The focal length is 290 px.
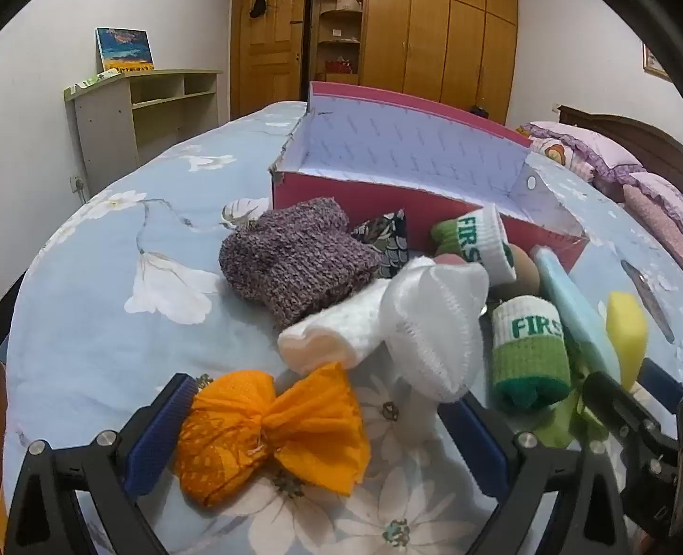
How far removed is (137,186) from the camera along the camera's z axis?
239mm

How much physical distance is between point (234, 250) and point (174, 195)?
0.131 m

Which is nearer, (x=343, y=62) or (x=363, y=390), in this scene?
(x=363, y=390)

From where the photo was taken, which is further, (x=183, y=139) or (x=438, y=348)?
(x=183, y=139)

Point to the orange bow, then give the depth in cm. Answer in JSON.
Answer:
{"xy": [271, 434], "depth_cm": 8.5}

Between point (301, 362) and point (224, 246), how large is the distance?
0.268ft

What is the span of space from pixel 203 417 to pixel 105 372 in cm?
6.2

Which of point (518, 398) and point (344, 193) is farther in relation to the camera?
point (344, 193)

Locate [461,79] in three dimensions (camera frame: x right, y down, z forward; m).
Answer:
(1.259, -2.013, 2.245)

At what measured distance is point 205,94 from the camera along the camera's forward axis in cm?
162.2

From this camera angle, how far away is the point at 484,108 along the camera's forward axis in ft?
7.910

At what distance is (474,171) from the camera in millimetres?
321

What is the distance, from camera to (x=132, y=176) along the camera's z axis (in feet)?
0.898

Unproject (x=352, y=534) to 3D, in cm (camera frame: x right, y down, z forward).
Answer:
(0.7, 9.0, 7.2)

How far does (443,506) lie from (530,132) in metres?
1.900

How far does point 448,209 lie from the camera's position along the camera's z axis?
17.9 centimetres

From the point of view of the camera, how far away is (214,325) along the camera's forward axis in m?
0.136

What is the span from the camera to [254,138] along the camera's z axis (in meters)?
0.419
